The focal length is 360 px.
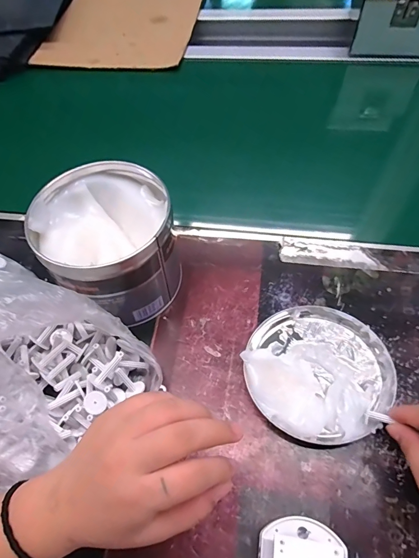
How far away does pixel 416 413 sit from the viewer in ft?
0.856

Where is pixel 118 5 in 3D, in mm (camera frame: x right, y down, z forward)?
(-189, -543, 796)

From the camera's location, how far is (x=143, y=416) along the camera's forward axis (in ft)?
0.662

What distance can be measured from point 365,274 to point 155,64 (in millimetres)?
517

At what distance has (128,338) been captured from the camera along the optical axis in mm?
297

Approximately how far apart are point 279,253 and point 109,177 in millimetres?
199

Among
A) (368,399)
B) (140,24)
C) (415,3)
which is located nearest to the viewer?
(368,399)

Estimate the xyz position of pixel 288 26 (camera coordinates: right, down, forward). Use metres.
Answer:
(0.152, -0.491, 0.799)

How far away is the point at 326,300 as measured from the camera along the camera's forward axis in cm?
37.6

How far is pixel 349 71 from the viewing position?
68.5cm

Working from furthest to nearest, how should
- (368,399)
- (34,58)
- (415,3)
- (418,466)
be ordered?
(34,58) > (415,3) > (368,399) > (418,466)

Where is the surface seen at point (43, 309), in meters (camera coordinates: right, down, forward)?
(-0.124, 0.024, 0.256)

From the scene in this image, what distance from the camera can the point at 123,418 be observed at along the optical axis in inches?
8.07

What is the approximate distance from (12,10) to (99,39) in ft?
0.517

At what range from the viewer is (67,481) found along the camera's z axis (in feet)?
0.656

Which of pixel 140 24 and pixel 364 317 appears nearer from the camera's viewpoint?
pixel 364 317

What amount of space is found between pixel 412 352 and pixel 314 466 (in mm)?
146

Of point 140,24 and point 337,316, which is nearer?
point 337,316

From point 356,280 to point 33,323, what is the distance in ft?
1.040

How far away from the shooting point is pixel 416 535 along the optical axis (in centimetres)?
25.2

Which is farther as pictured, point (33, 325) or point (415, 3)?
point (415, 3)

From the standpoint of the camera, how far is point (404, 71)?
0.677 m

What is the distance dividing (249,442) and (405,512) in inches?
4.94
